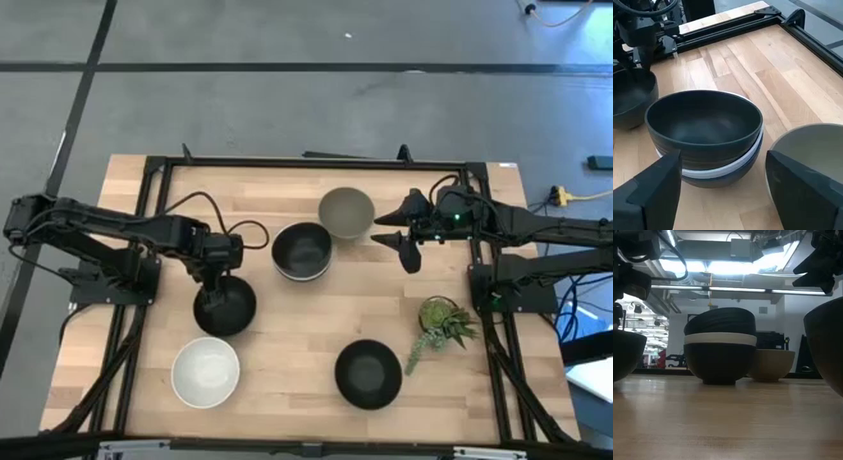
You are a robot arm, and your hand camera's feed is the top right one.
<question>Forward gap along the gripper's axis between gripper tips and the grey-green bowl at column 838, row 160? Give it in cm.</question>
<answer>Approx. 17.5 centimeters.</answer>
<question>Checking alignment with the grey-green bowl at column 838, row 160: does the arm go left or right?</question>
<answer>For the grey-green bowl at column 838, row 160, it's right.</answer>
